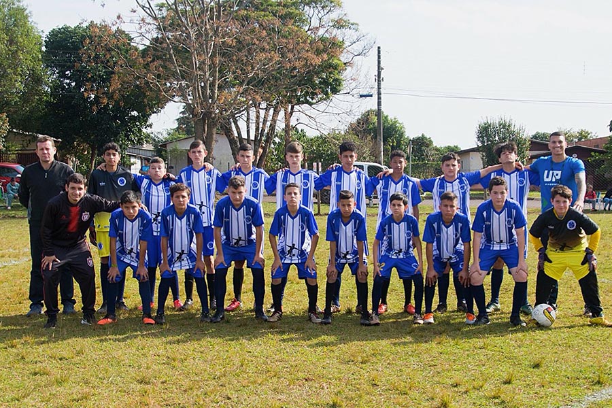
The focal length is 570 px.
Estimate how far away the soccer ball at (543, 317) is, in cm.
587.5
